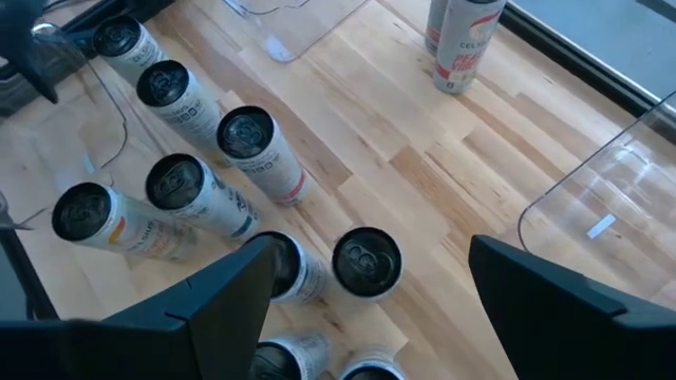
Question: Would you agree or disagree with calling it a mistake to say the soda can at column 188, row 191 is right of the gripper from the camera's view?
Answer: Agree.

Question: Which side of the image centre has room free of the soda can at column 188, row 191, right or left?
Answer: Right.

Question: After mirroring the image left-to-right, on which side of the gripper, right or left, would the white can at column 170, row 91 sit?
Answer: Right.

